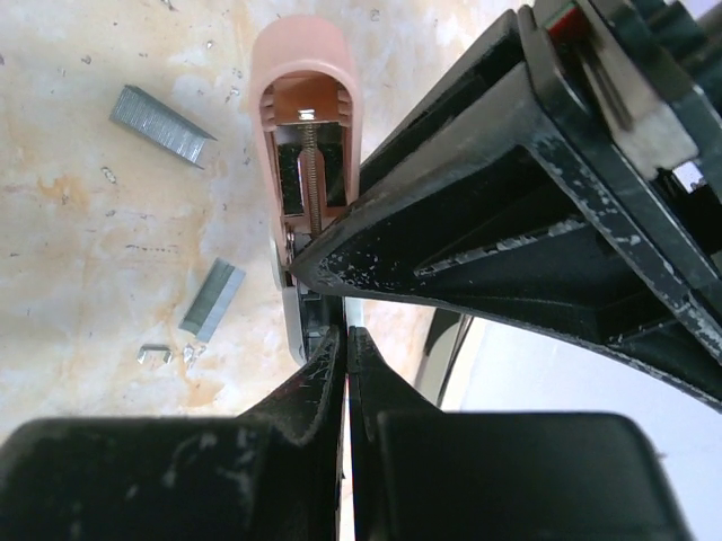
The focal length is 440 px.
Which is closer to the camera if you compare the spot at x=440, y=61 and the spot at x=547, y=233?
The spot at x=547, y=233.
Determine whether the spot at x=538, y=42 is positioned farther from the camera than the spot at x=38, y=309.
No
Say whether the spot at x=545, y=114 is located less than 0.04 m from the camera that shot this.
No
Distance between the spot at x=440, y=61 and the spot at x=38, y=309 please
I'd say 0.259 m.
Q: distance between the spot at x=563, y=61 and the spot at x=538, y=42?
They're about 0.008 m apart.
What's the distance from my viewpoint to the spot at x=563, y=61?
0.073 m or so.
